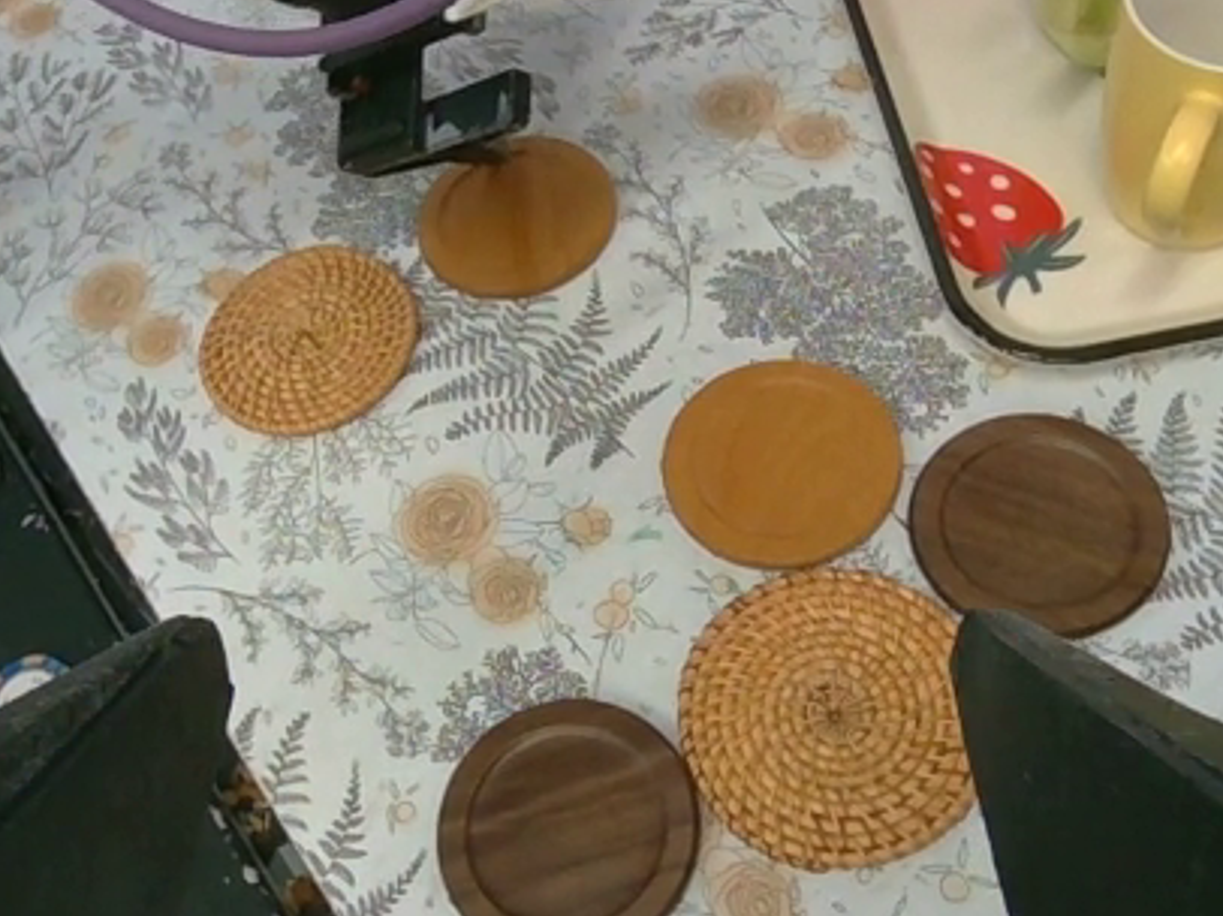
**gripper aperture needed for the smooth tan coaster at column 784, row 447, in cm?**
approx. 9.0cm

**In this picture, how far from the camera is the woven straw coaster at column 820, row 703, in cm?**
approx. 44.9cm

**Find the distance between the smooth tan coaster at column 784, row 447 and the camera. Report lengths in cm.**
approx. 50.1cm

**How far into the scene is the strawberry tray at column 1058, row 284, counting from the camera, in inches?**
approx. 20.3in

